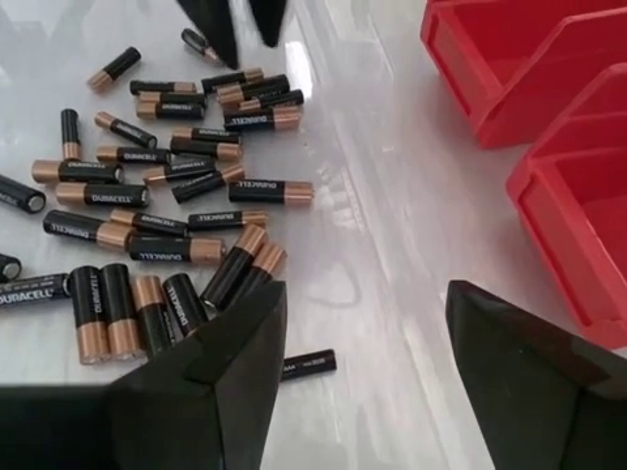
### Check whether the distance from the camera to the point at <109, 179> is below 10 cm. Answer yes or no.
no

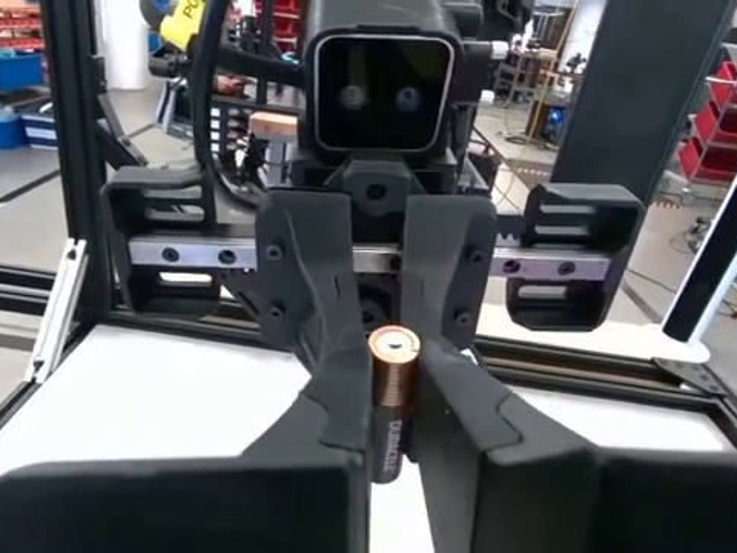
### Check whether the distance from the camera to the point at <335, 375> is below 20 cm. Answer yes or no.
yes

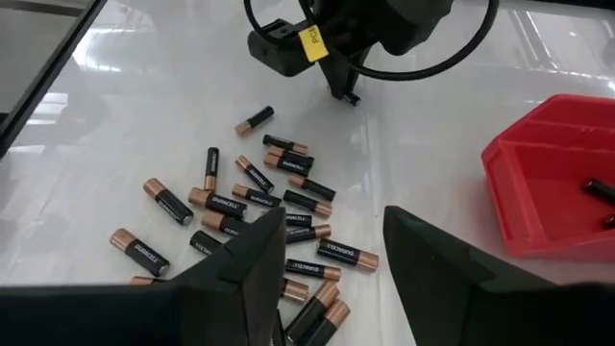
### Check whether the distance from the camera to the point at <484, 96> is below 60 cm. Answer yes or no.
yes

